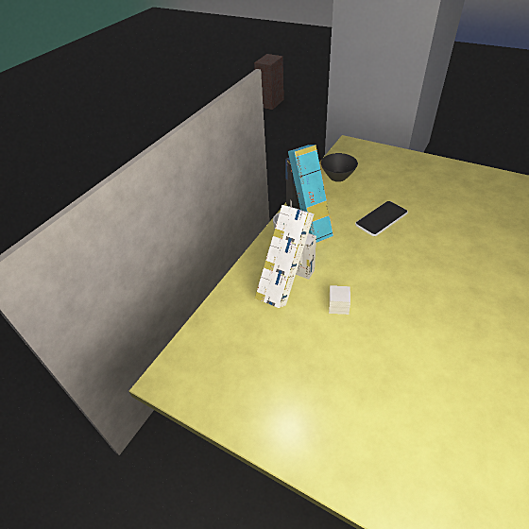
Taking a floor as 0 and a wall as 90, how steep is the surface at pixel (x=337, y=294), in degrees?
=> 0
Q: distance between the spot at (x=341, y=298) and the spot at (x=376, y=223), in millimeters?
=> 344
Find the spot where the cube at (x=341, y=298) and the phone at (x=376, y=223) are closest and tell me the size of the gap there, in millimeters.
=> 247
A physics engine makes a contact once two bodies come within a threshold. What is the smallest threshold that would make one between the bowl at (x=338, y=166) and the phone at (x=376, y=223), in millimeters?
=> 148
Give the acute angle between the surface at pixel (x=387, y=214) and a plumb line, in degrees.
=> 90
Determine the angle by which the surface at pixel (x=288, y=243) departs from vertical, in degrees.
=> 40
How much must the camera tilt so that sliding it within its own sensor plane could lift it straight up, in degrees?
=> 46
